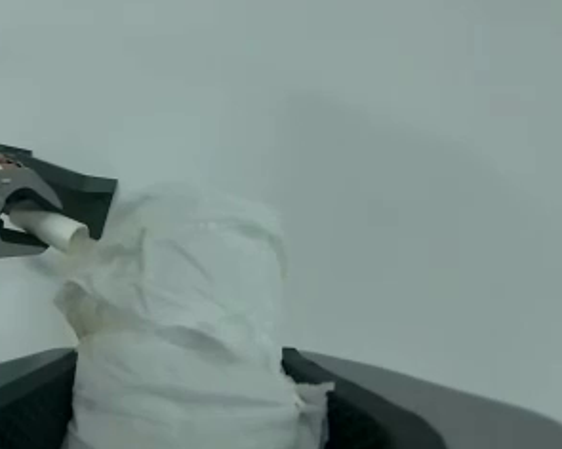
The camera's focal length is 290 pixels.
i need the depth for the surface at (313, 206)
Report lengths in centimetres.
Approximately 40.2 cm.
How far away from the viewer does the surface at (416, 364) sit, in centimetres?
Approximately 44.6 cm.
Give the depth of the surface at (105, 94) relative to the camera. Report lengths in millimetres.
The camera is 352 mm from the surface at (105, 94).
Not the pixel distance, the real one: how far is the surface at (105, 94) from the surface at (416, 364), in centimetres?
Roughly 64.2 cm.
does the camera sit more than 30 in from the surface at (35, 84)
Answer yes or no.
No.
